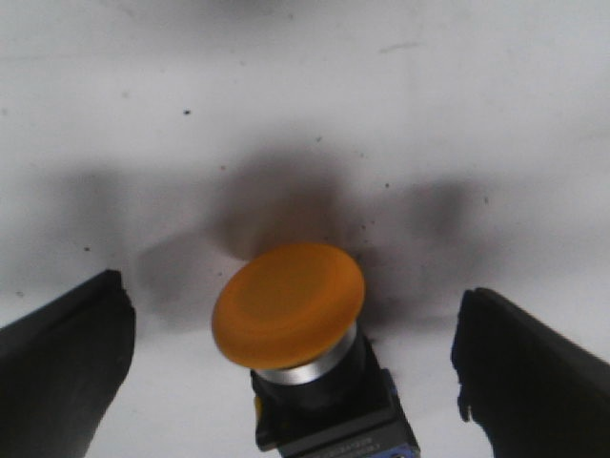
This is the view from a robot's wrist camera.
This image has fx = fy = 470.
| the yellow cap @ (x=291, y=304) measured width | 3.8 cm |
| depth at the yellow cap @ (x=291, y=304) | 10.8 cm |
